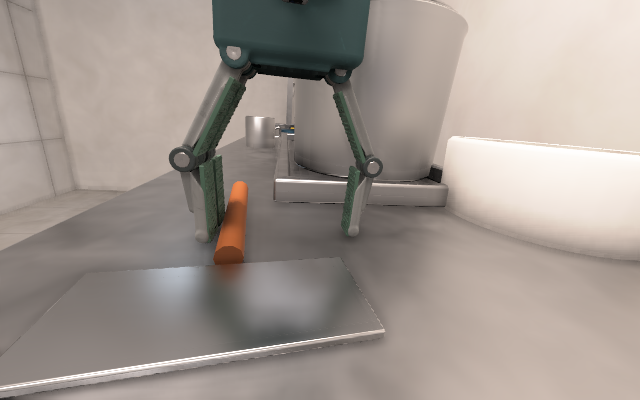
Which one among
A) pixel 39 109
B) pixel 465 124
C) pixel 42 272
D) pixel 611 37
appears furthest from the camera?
pixel 39 109

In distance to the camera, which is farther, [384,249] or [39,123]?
[39,123]

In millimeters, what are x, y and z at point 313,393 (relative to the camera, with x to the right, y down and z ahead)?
(-3, 85, 110)

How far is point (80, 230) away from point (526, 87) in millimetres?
1284

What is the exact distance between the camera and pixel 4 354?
0.110 meters

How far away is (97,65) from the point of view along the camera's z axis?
2.752 m

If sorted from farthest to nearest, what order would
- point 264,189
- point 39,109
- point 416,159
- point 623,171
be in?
point 39,109 > point 416,159 > point 264,189 > point 623,171

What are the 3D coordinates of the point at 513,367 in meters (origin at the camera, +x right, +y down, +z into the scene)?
(0.101, 0.087, 0.130)

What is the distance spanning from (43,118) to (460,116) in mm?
3931

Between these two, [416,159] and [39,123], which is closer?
[416,159]

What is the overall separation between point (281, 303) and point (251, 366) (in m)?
0.038

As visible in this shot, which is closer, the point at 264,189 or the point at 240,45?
the point at 240,45

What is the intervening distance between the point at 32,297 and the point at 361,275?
211mm

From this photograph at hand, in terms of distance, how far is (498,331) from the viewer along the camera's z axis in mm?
153

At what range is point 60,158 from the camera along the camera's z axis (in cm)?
288.1

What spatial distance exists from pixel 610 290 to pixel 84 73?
4.086 meters

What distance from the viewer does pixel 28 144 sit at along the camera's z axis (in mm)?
2516

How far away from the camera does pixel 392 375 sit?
0.397 ft

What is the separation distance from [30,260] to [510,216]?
453 millimetres

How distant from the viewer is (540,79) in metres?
0.876

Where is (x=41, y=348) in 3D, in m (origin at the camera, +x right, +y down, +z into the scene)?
(-0.127, 0.068, 0.114)

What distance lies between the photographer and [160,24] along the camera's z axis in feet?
8.896

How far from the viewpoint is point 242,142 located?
41.76 inches
